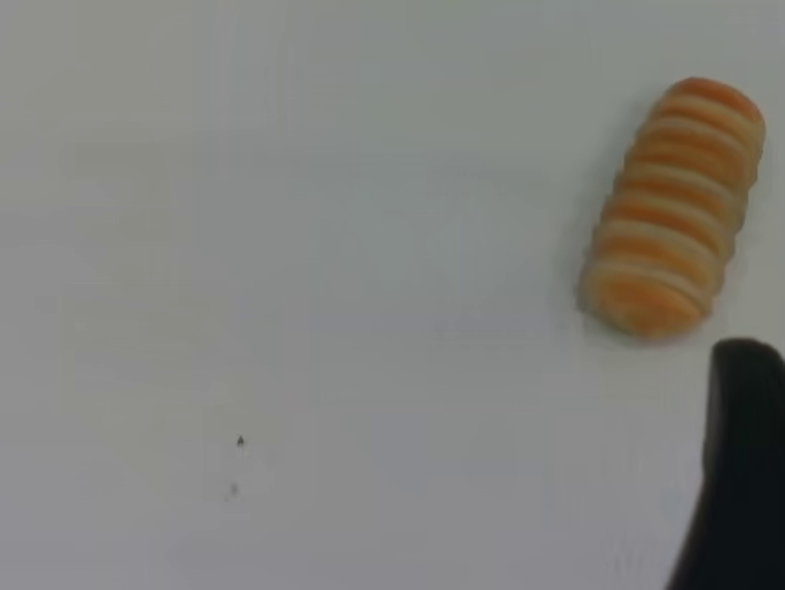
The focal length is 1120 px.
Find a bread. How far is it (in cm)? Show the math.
Pixel: (676, 207)
Edges: (612, 187), (738, 231)
Span in pixels = sqrt((738 - 612)^2 + (231 - 187)^2) = 133 px
Physical span: about 6.3 cm
Depth = focal length * physical span / span in pixels = 1120 * 6.3 / 133 = 53.1 cm
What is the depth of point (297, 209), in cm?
54.4
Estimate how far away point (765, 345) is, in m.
0.529
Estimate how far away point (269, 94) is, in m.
0.582
